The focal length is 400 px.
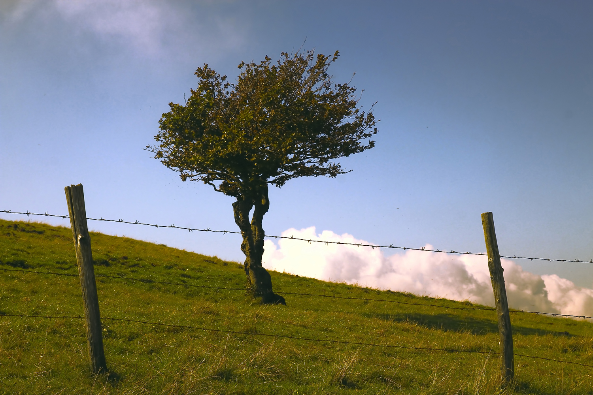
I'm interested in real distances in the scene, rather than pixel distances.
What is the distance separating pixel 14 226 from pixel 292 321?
30360 mm

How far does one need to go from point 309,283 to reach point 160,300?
16223 mm

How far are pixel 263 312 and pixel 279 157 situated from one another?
29.9ft

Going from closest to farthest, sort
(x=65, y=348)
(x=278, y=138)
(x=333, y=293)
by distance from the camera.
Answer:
(x=65, y=348) < (x=278, y=138) < (x=333, y=293)

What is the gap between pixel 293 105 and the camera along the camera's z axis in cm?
2347

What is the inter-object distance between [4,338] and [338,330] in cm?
1142

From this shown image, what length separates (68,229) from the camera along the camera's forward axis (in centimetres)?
3938

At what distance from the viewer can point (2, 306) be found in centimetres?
1576

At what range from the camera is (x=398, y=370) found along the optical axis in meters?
10.2

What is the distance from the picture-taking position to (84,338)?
39.3 feet

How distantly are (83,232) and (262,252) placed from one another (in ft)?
59.5

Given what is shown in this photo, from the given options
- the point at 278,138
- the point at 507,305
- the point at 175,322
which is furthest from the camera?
the point at 278,138

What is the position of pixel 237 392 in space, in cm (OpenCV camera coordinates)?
(-121, 400, 813)

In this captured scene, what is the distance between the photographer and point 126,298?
66.8 feet

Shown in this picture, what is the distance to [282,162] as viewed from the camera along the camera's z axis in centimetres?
2281

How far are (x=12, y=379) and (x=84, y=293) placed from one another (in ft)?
8.88

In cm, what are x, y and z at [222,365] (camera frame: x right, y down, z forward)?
(-166, 375, 885)

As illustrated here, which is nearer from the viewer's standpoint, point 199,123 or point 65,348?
point 65,348

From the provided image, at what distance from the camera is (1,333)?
1159 centimetres

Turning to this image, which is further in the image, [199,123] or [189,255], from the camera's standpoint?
[189,255]

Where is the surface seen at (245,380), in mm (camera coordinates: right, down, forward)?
(-1109, 4010, 8648)

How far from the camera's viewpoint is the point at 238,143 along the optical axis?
22375 millimetres

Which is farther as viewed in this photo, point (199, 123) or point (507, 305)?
point (199, 123)
